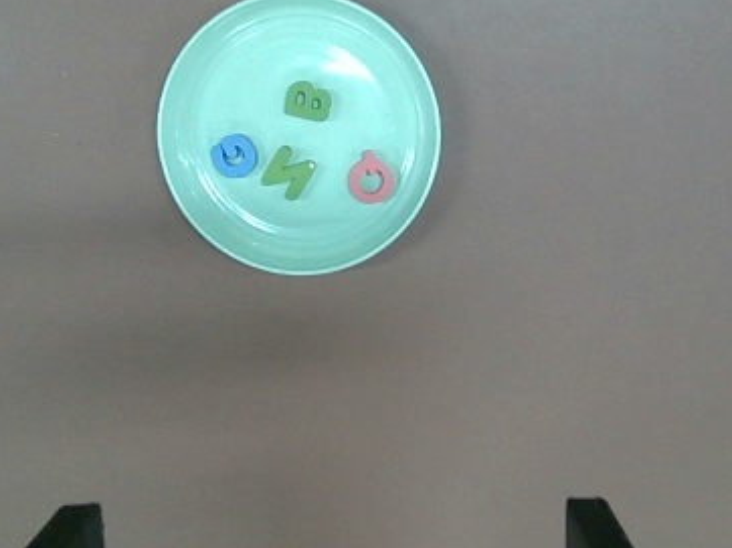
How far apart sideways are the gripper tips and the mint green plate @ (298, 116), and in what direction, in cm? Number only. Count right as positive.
-4.9
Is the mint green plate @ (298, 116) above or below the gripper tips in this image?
above
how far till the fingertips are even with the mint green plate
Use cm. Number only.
41.6
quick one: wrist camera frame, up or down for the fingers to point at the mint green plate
up
